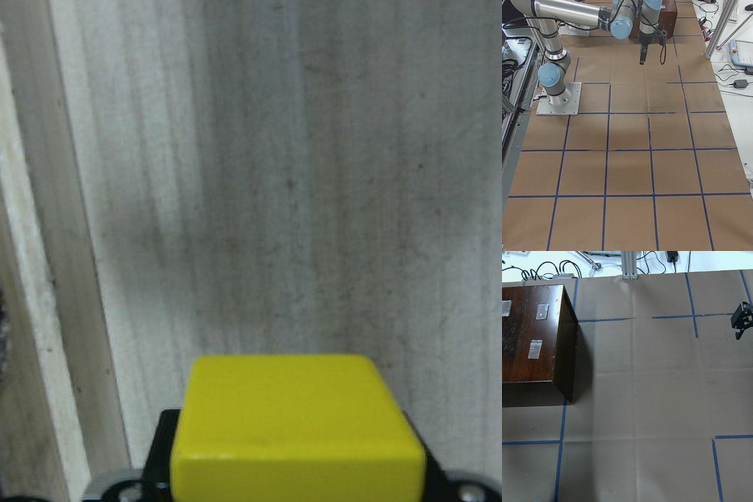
Question: Which is farther out, the drawer floor seen at x=321, y=153 or the block seen at x=298, y=453?
(A) the drawer floor
(B) the block
Answer: A

Question: Which is farther out, pixel x=107, y=300 or pixel x=29, y=378?
(A) pixel x=29, y=378
(B) pixel x=107, y=300
Answer: B

Question: Which is farther out, pixel x=218, y=10 or pixel x=238, y=419?
(A) pixel x=238, y=419
(B) pixel x=218, y=10
Answer: B

Question: Which is farther out, pixel x=191, y=323 or pixel x=52, y=310?
(A) pixel x=52, y=310
(B) pixel x=191, y=323
Answer: B

